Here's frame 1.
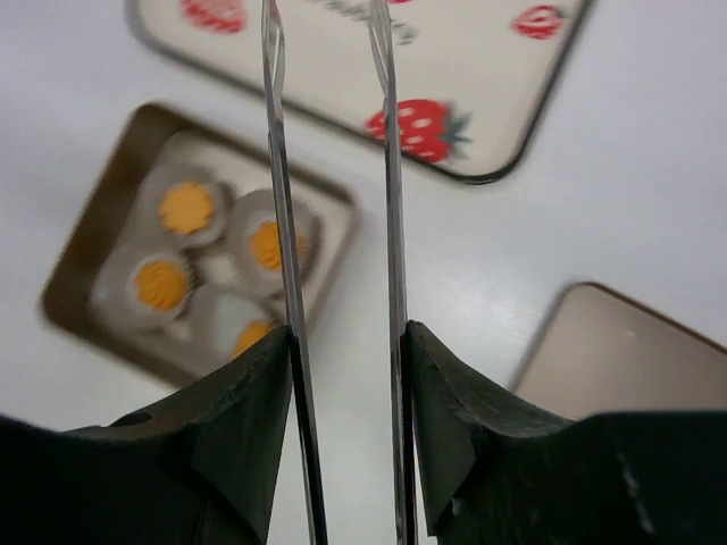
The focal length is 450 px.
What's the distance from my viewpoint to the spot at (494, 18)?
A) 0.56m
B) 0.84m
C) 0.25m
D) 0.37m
D

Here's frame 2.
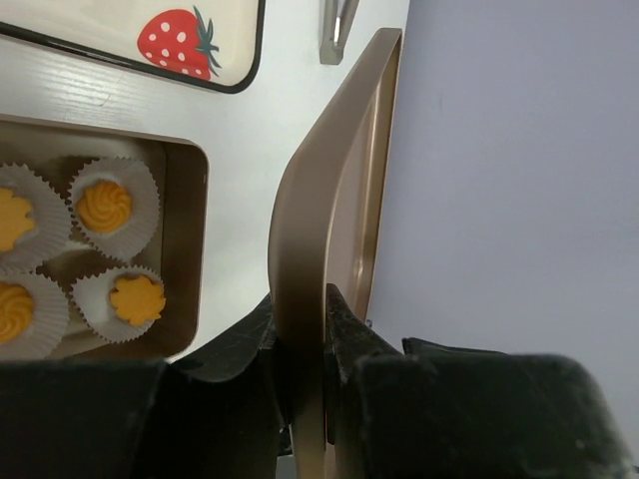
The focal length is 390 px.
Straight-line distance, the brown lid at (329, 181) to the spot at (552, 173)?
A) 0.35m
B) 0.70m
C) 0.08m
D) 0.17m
B

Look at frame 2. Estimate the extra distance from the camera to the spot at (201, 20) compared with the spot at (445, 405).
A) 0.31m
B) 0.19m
A

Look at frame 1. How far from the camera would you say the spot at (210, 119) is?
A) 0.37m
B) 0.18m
A

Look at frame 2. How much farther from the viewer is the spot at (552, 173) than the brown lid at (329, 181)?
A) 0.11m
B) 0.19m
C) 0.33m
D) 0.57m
D

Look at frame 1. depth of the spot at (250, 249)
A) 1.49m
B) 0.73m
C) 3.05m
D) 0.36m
D

